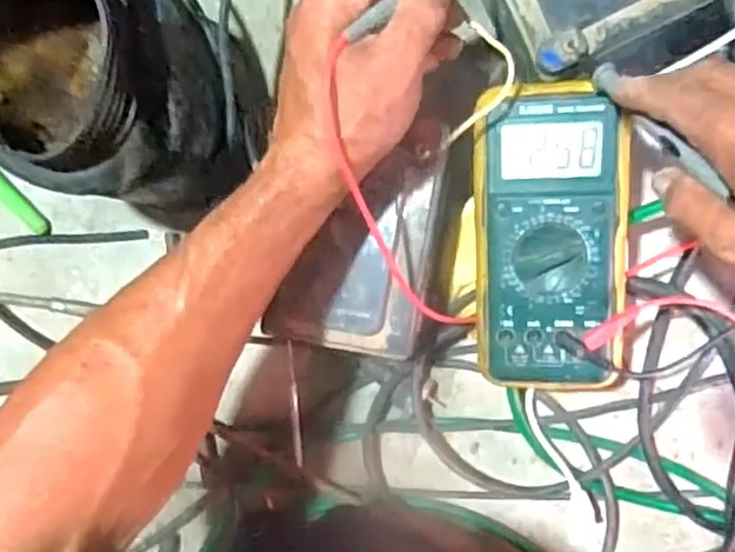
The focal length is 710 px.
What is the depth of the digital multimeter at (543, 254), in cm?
44.5
